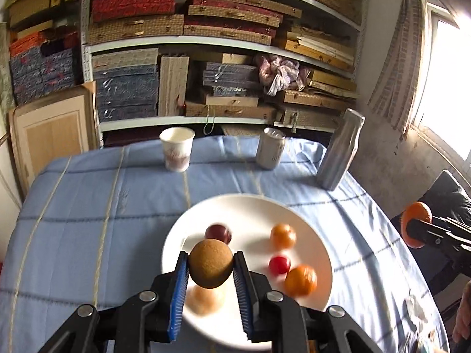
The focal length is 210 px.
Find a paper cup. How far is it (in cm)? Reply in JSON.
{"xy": [177, 148], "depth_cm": 41.2}
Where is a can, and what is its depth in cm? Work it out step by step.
Location: (270, 148)
Endpoints: (257, 146), (283, 151)
Apparent span = √((283 − 257)² + (151 − 146)²) = 26 px
Real span ≈ 6.2 cm
Depth = focal length × real span / apparent span = 210 × 6.2 / 26 = 50.1 cm
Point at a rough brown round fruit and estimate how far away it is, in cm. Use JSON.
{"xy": [210, 268], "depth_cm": 10.9}
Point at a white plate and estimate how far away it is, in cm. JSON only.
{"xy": [313, 240], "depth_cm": 31.4}
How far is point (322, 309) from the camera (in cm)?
22.2
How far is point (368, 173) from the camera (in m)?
1.294
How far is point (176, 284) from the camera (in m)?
0.084
